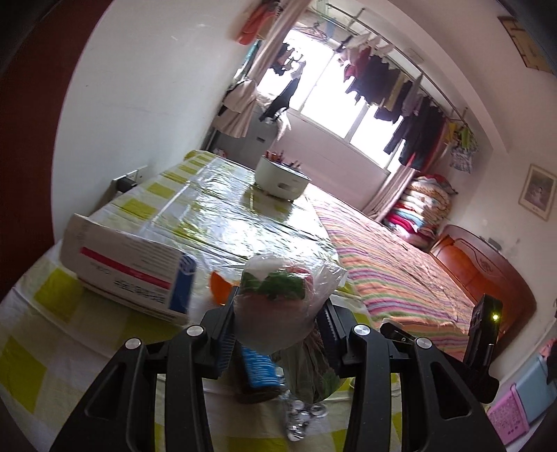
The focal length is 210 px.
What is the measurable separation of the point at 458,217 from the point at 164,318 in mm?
3256

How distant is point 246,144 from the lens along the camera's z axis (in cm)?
208.1

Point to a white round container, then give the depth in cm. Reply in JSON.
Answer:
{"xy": [282, 179], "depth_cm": 77.0}

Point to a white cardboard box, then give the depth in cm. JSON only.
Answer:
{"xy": [129, 268], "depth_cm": 16.8}

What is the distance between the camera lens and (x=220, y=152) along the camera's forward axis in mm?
2072

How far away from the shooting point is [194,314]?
0.742 feet

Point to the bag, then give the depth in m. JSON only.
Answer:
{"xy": [310, 371], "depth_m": 0.098}

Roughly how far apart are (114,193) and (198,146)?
3.538 ft

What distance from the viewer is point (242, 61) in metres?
1.219

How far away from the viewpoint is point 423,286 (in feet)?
2.782

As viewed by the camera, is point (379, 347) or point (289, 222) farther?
point (289, 222)

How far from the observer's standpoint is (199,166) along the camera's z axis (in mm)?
713

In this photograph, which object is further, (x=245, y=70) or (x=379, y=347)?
(x=245, y=70)

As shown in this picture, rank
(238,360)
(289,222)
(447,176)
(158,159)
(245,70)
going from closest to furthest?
(238,360), (289,222), (158,159), (245,70), (447,176)

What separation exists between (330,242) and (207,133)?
1467mm

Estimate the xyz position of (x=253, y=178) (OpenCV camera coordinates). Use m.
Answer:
(-0.109, -0.250, 0.909)

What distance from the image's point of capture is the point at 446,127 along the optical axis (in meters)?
1.957

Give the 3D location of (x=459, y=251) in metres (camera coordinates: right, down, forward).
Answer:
(2.223, 0.196, 1.904)

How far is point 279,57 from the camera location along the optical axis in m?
1.400

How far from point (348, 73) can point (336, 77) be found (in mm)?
388
